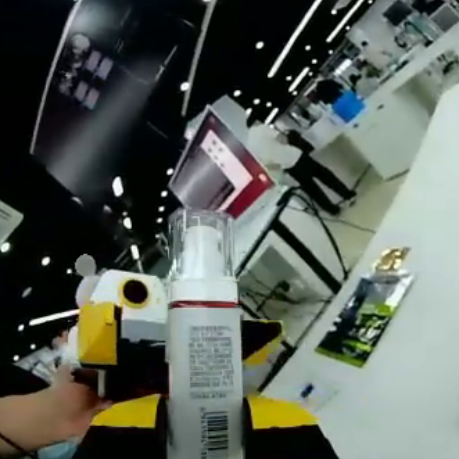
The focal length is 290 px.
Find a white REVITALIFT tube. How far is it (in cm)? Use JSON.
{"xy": [205, 452], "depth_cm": 9.4}
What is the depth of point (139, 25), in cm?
44.6
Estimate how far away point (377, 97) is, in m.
2.246
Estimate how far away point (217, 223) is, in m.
0.118
